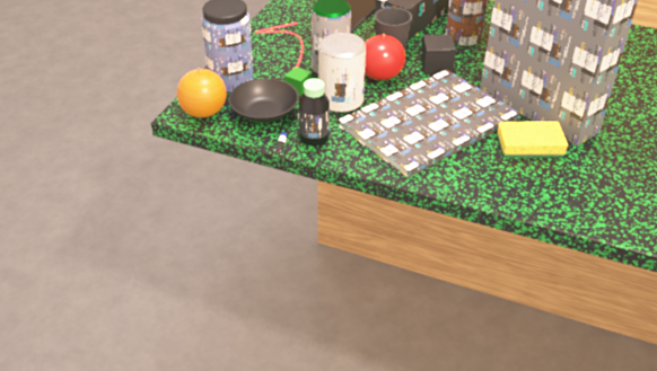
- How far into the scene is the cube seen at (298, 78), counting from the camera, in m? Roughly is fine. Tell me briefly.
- Looks like 1.3 meters.
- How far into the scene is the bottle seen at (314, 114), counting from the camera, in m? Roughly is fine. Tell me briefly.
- Looks like 1.2 meters.
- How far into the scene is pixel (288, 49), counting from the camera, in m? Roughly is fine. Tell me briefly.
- Looks like 1.4 meters.
